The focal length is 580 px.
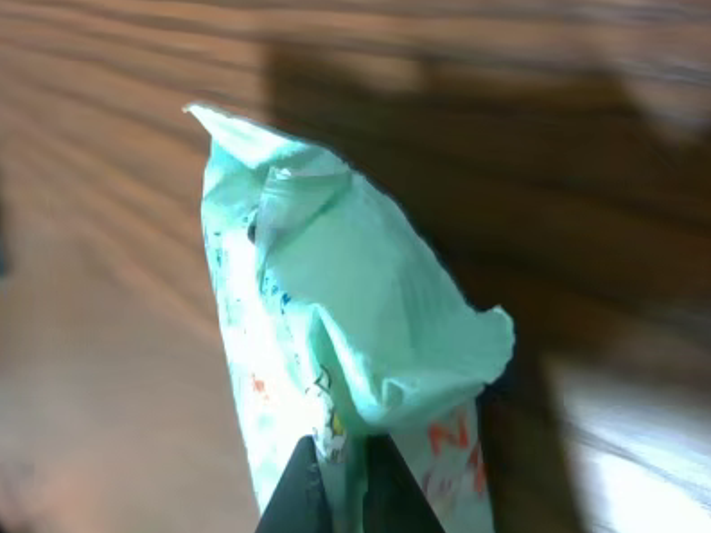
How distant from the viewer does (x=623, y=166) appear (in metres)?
0.080

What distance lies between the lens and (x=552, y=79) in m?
0.082

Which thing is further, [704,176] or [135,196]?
[135,196]

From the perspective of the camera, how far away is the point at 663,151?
0.250 ft

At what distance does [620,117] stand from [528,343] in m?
0.039

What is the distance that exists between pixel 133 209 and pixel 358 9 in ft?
0.338

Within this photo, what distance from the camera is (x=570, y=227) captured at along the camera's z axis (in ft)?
0.287

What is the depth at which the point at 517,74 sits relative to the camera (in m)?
0.085

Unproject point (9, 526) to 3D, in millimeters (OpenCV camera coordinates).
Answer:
(-316, 239, 515)

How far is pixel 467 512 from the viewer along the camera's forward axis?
109 millimetres

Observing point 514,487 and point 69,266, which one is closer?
point 514,487

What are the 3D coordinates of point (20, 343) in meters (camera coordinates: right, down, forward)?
(-0.177, 0.041, 0.299)

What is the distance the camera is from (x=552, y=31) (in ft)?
0.264

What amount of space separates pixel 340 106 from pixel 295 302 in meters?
0.044

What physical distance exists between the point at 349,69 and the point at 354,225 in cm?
3.2

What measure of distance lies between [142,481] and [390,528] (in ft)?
0.691

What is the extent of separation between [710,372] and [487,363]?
2.9cm

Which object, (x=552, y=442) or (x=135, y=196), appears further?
(x=135, y=196)

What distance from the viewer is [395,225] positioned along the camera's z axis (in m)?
0.093

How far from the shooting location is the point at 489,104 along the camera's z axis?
8.9cm

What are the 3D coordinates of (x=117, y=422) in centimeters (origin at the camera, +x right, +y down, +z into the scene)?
(-10.0, 6.6, 23.9)

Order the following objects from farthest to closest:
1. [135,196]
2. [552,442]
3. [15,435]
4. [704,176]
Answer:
[15,435]
[135,196]
[552,442]
[704,176]

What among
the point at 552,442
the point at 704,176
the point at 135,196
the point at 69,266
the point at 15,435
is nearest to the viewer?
the point at 704,176
